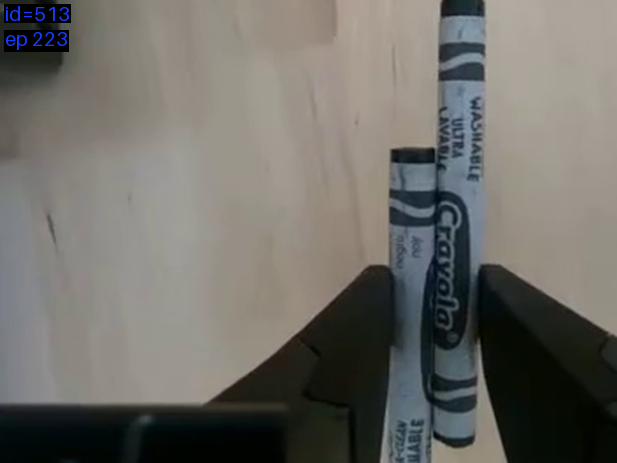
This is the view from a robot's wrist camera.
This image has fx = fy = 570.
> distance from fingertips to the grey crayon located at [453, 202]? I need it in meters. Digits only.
0.020
